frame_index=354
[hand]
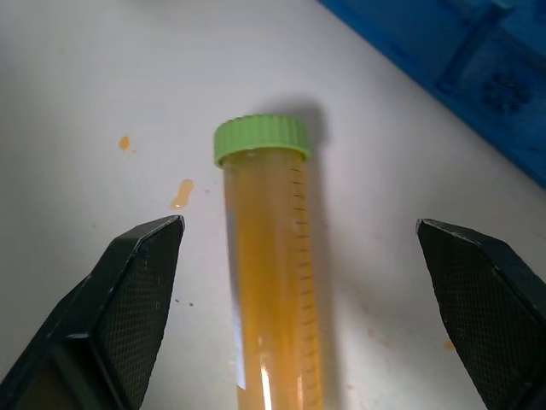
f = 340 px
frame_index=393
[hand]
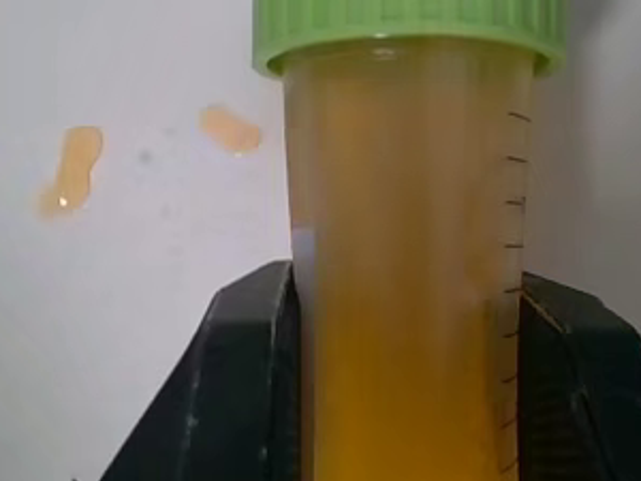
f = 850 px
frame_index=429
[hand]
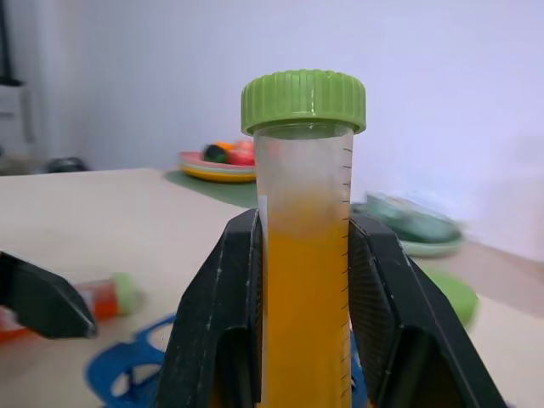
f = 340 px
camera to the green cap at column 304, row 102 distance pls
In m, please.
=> Looks like 0.074 metres.
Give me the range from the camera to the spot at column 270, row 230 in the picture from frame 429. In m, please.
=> Roughly 0.084 metres from the viewpoint.
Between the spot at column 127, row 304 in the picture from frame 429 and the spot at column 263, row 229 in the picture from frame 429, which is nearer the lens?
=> The closer one is the spot at column 263, row 229 in the picture from frame 429.
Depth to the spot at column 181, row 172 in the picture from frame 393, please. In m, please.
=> About 0.125 metres.
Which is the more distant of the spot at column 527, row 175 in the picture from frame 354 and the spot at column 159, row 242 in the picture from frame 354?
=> The spot at column 527, row 175 in the picture from frame 354, by depth.
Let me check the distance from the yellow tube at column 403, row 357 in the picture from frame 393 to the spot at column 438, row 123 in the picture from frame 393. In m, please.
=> Straight line: 0.023 metres.
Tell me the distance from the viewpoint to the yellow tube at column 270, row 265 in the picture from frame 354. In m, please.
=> The camera is 0.114 metres from the yellow tube at column 270, row 265 in the picture from frame 354.
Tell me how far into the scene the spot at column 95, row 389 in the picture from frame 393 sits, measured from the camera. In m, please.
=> Roughly 0.127 metres from the viewpoint.
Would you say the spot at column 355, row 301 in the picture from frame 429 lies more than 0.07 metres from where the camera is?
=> Yes
